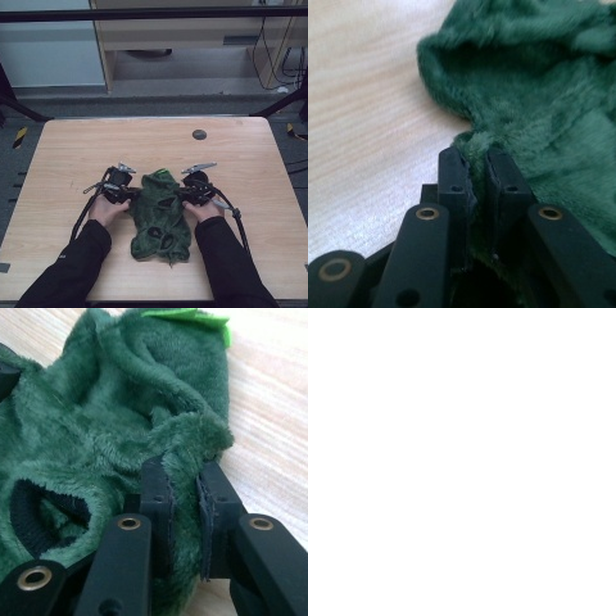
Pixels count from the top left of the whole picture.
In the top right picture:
<question>Distance of the green fabric seen at (568, 116) from the lens?</question>
<answer>approximately 10 cm</answer>
<question>Compute the depth of the point at (361, 154) in camera coordinates.</question>
<answer>approximately 11 cm</answer>
<question>Camera distance of the point at (457, 50)?</question>
<answer>approximately 10 cm</answer>
<question>I need to know: is the point at (462, 93) over 20 cm from the camera?</question>
<answer>no</answer>
<question>I need the actual distance from the point at (457, 50) to the green fabric seen at (568, 116), not the on-screen one.</question>
<answer>approximately 5 cm</answer>
<question>What distance separates the point at (442, 72) from the camera?</question>
<answer>approximately 10 cm</answer>
